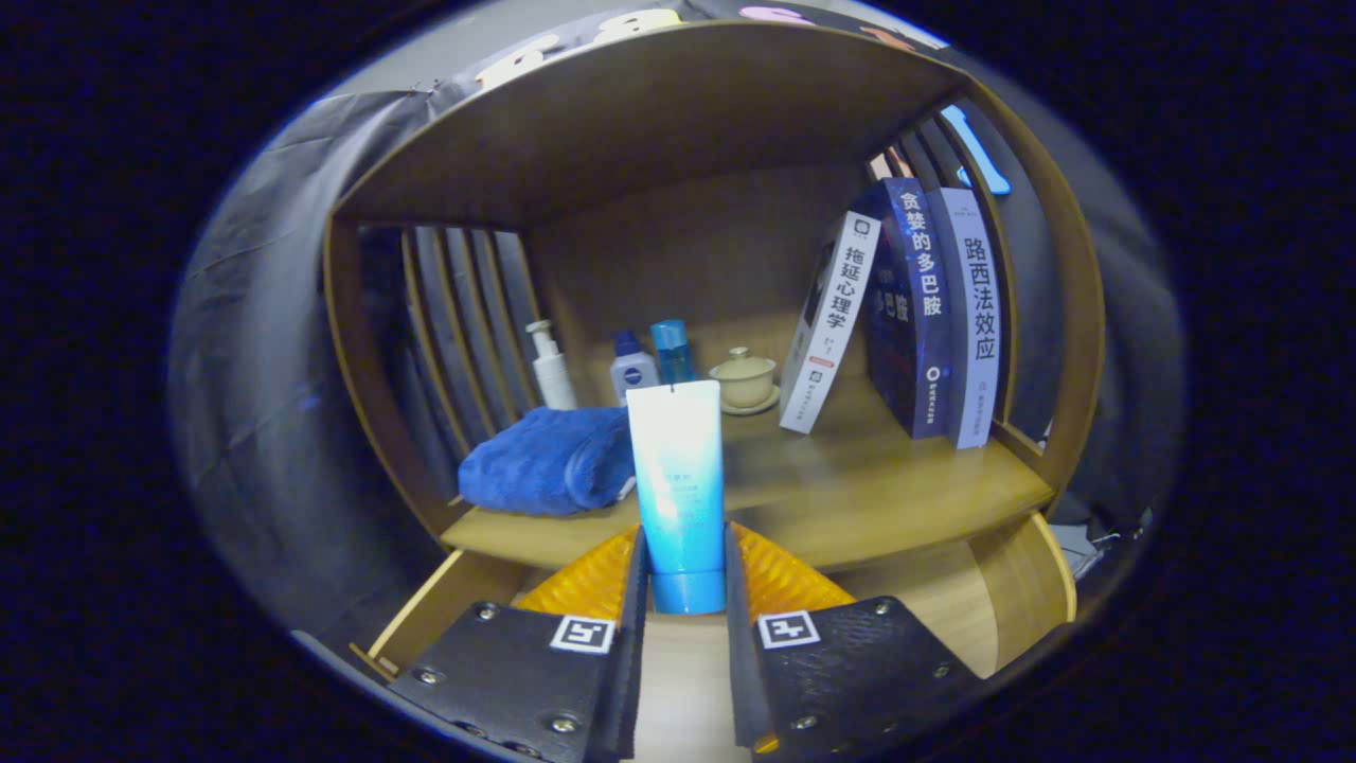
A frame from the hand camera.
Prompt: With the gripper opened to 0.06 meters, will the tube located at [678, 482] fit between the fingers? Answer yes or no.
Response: Yes

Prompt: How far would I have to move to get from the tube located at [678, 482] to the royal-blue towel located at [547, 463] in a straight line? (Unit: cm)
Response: 19 centimeters

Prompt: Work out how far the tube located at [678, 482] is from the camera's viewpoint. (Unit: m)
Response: 0.12 meters

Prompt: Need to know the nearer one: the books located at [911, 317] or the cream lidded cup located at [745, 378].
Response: The books

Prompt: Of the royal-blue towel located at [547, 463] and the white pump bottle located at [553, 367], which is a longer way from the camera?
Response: The white pump bottle

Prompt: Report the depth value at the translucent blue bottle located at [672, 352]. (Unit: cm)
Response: 41 centimeters

